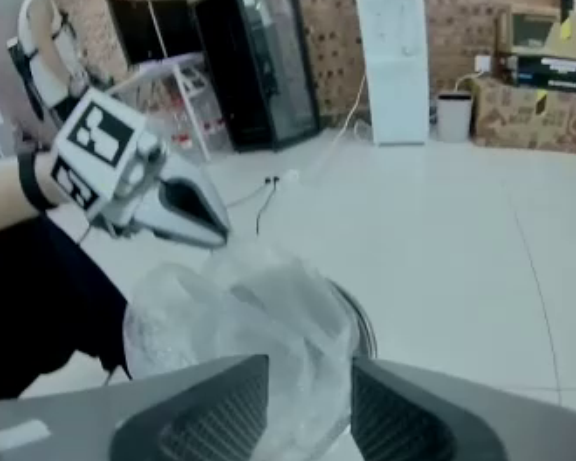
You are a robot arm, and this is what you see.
Of the spot at pixel 404,165 and the spot at pixel 311,252, nearest the camera position is the spot at pixel 311,252.
Between the spot at pixel 531,67 and the spot at pixel 208,220, the one closer to the camera is the spot at pixel 208,220.
The Euclidean distance from the spot at pixel 404,165 to the spot at pixel 419,168 measures 84mm.
Seen from the camera, the spot at pixel 182,137 lies at a depth of 1946mm.
